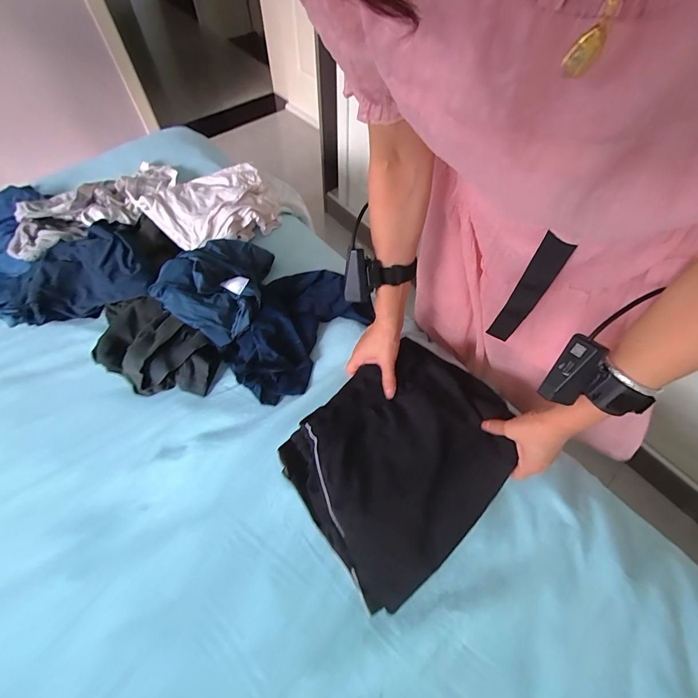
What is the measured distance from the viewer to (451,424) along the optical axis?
0.485 meters

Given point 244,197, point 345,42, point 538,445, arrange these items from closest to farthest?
1. point 345,42
2. point 538,445
3. point 244,197

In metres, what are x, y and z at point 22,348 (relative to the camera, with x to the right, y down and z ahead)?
(-0.563, -0.001, 0.589)

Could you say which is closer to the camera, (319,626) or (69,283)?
(319,626)

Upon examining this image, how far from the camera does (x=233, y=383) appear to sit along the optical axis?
55.9 centimetres

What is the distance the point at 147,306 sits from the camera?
1.909 ft

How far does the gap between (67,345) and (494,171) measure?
2.272ft

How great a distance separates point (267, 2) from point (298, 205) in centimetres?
158.2

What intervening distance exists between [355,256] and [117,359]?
1.350 feet

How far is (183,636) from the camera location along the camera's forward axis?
393 mm

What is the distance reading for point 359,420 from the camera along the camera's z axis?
496 mm

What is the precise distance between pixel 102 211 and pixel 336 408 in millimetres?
628

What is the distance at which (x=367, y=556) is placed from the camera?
407 mm

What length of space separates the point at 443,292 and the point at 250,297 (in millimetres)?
308

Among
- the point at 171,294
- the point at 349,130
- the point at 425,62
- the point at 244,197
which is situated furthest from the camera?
the point at 349,130

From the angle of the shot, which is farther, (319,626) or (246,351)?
(246,351)

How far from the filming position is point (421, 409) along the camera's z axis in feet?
1.630

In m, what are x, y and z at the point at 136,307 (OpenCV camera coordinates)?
(-0.358, -0.070, 0.574)

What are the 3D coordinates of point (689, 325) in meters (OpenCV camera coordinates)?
(0.276, -0.019, 0.276)

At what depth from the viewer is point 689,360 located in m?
0.285

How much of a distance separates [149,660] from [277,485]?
0.222 m

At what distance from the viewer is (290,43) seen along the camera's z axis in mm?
1670
